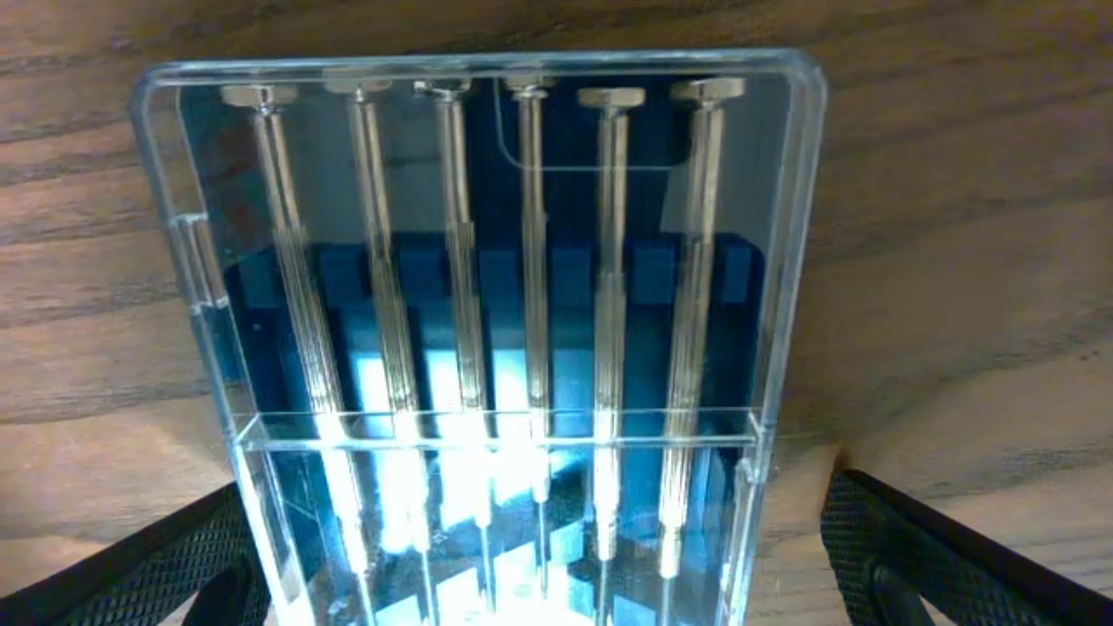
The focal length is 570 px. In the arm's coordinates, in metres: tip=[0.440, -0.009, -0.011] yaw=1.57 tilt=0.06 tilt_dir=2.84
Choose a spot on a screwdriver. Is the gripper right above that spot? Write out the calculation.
Screwdriver: at (705, 93)
Going straight down, the gripper lands at: (550, 517)
Gap right in the image ≈ 0.019 m
Gap up in the image ≈ 0.066 m
Image right, in the arm's axes = (cos(yaw), sin(yaw)) = (cos(1.57), sin(1.57)) = (0.001, 1.000)
Image up, in the arm's axes = (-sin(yaw), cos(yaw)) = (-1.000, 0.001)
Move = gap right × image right + gap up × image up = 0.019 × (0.001, 1.000) + 0.066 × (-1.000, 0.001) = (-0.066, 0.019) m
Target = tip + move = (0.440, -0.009) + (-0.066, 0.019) = (0.374, 0.010) m
Distance to move = √((-0.066)² + 0.019²) = 0.069 m
Lined up (within 0.02 m)? 0.069 ≥ 0.02, so no
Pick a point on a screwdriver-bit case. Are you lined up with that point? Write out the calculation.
Screwdriver-bit case: at (484, 233)
Going straight down, the gripper lands at: (550, 517)
Gap right in the image ≈ -0.008 m
Gap up in the image ≈ 0.049 m
Image right, in the arm's axes = (cos(yaw), sin(yaw)) = (cos(1.57), sin(1.57)) = (0.001, 1.000)
Image up, in the arm's axes = (-sin(yaw), cos(yaw)) = (-1.000, 0.001)
Move = gap right × image right + gap up × image up = -0.008 × (0.001, 1.000) + 0.049 × (-1.000, 0.001) = (-0.049, -0.008) m
Target = tip + move = (0.440, -0.009) + (-0.049, -0.008) = (0.391, -0.017) m
Distance to move = √((-0.049)² + (-0.008)²) = 0.050 m
Lined up (within 0.02 m)? 0.050 ≥ 0.02, so no
